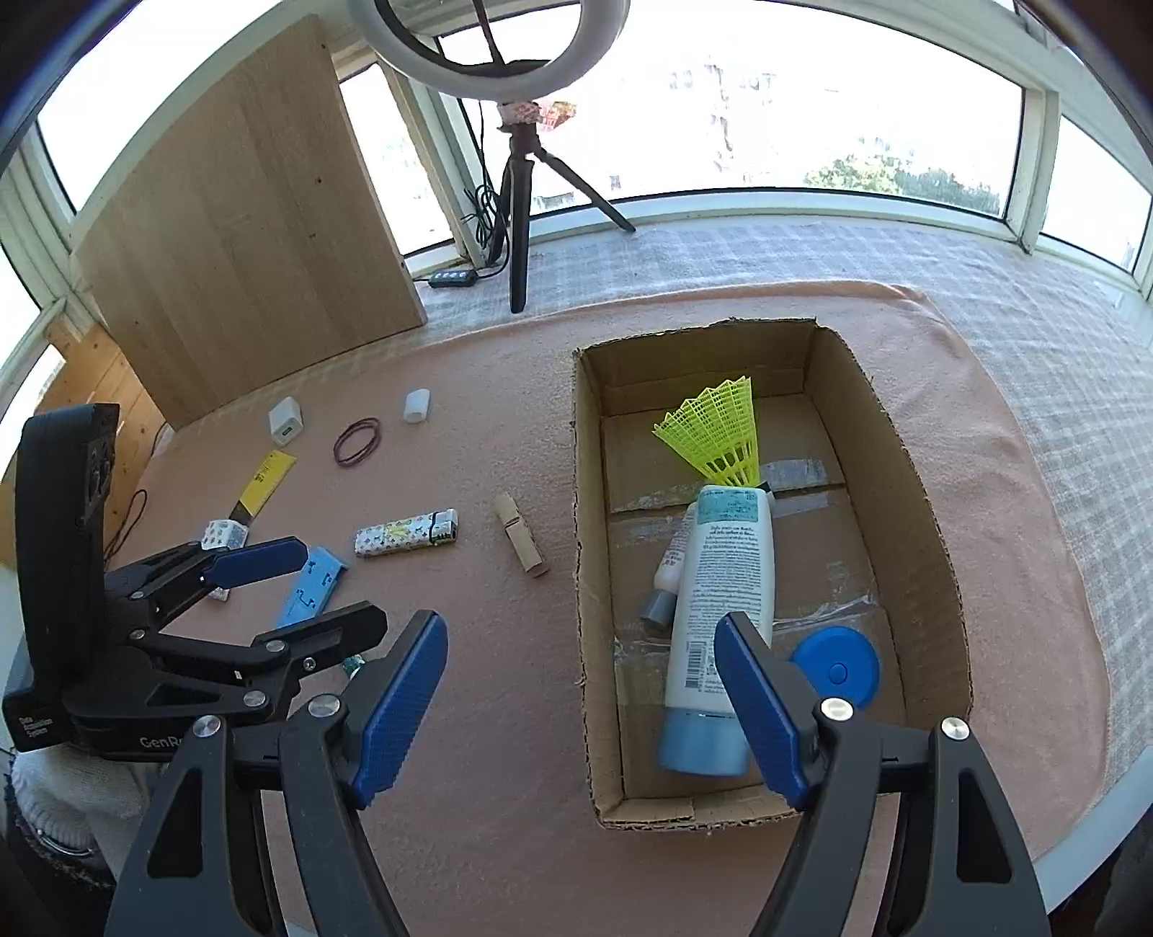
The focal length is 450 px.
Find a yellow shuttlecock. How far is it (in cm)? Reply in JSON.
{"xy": [718, 433], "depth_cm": 23.1}
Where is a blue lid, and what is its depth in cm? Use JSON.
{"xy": [840, 667], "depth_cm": 17.9}
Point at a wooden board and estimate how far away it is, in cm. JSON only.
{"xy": [246, 253], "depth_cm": 34.9}
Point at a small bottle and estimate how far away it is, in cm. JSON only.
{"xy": [667, 577], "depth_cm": 22.5}
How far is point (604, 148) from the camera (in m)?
0.42
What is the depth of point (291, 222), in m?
0.34
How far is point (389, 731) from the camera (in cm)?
7.3
